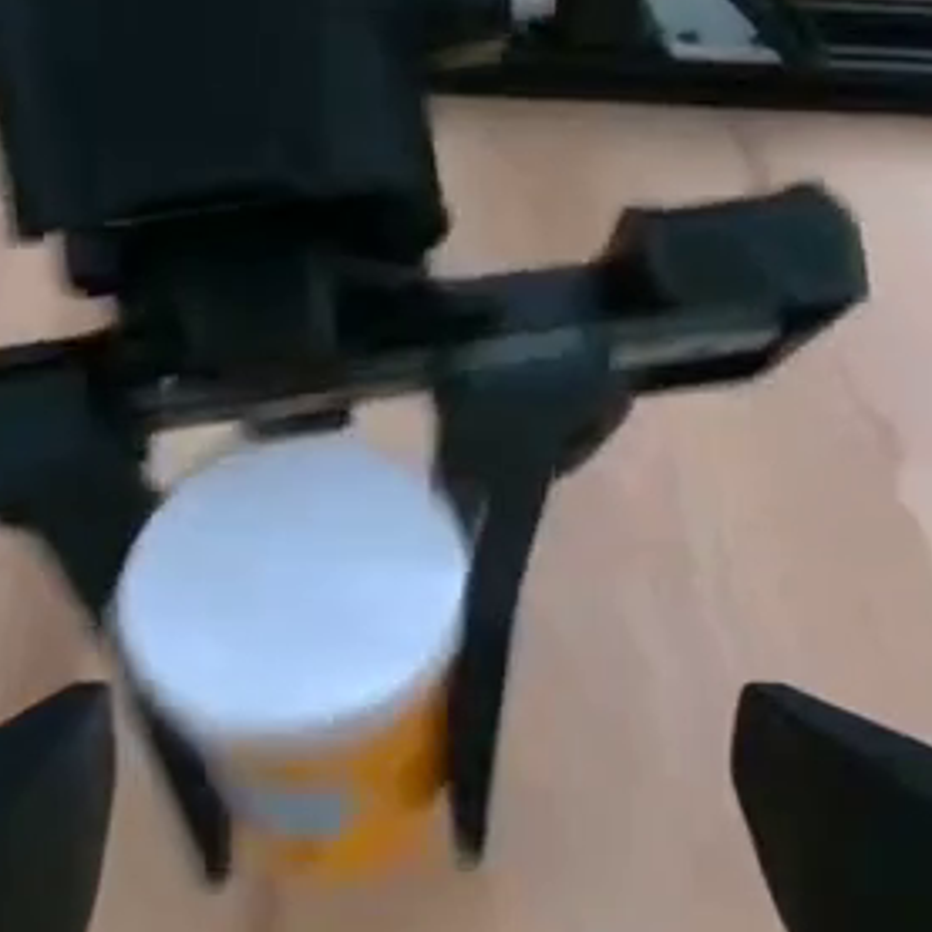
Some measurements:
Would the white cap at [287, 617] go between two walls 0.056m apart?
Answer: yes
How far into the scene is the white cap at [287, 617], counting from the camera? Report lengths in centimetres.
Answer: 13.6cm
